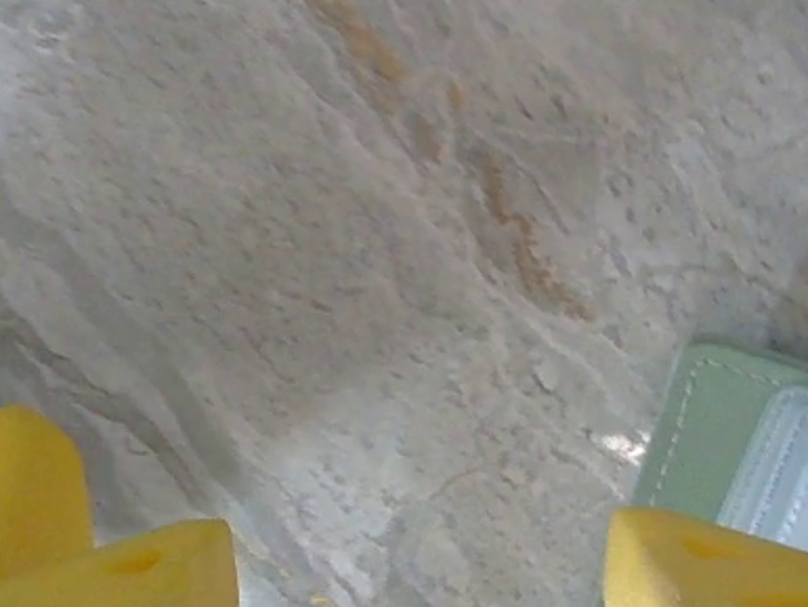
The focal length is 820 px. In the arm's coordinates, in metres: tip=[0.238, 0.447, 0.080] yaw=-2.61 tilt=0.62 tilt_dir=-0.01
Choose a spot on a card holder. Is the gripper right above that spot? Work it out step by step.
Card holder: at (685, 440)
Going straight down, the gripper lands at: (593, 398)
Error right in the picture ≈ 0.016 m
Error up in the picture ≈ -0.006 m
Picture right, in the arm's axes = (cos(yaw), sin(yaw)) = (cos(-2.61), sin(-2.61)) = (-0.862, -0.507)
Picture up, in the arm's axes = (-sin(yaw), cos(yaw)) = (0.507, -0.862)
Move = error right × picture right + error up × picture up = 0.016 × (-0.862, -0.507) + (-0.006) × (0.507, -0.862) = (-0.017, -0.003) m
New position = tip + move = (0.238, 0.447) + (-0.017, -0.003) = (0.221, 0.444) m
Distance to move = √((-0.017)² + (-0.003)²) = 0.017 m
Lined up (within 0.02 m)? 0.017 < 0.02, so yes
